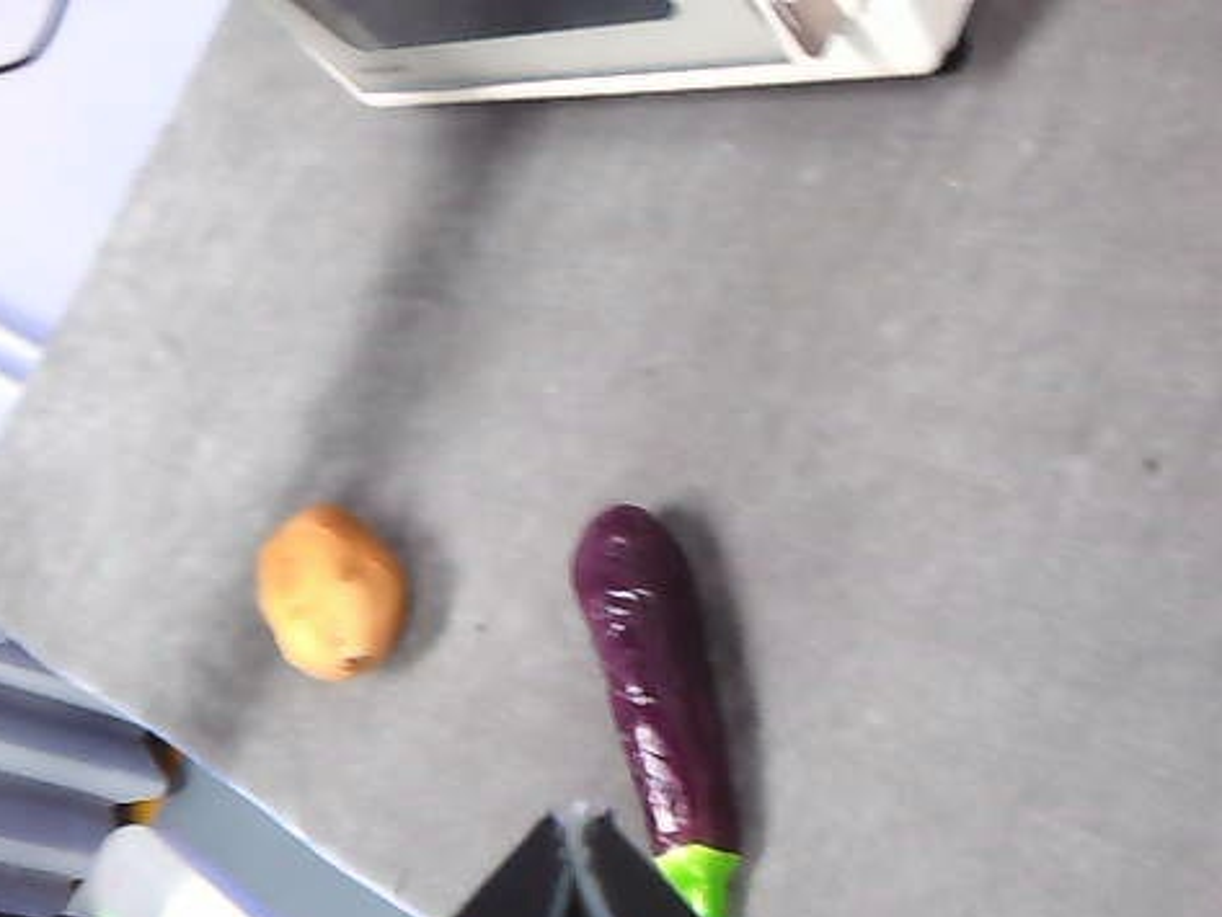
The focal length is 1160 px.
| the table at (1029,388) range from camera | 0.408 meters. |
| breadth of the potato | 0.064 meters. |
